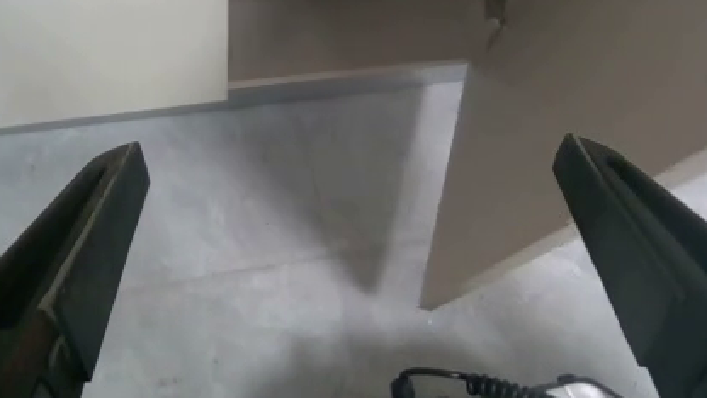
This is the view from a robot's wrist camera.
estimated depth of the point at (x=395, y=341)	800mm
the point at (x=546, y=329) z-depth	858mm
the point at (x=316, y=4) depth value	820mm
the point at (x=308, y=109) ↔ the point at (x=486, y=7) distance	316mm
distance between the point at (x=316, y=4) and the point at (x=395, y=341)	505mm
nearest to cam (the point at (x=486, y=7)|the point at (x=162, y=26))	the point at (x=162, y=26)
